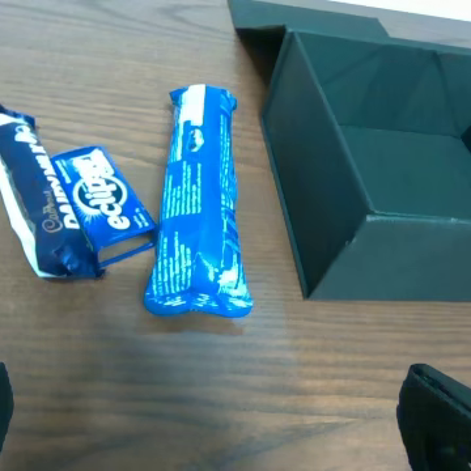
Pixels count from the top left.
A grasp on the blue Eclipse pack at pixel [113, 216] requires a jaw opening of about thirty-six millimetres.
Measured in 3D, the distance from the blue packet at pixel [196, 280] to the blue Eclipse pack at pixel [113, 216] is sixty-four millimetres.
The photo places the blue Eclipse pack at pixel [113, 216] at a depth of two hundred forty-five millimetres.
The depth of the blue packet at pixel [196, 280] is two hundred twenty-one millimetres.
